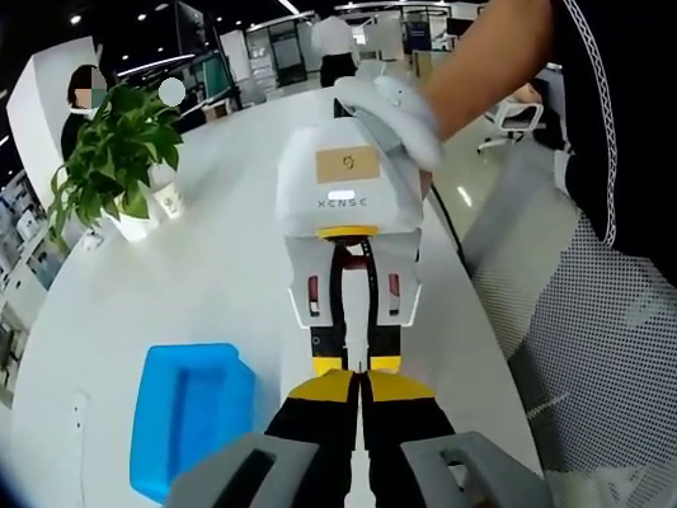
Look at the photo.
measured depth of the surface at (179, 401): 0.229m.
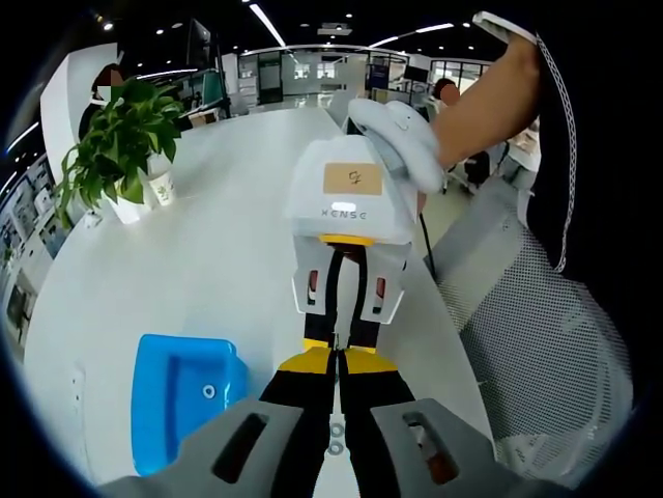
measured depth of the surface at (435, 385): 0.182m.
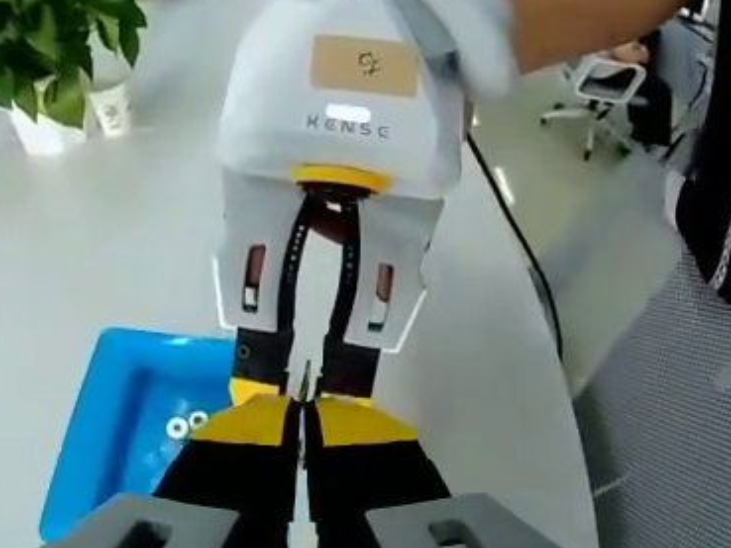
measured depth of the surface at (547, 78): 2.709m.
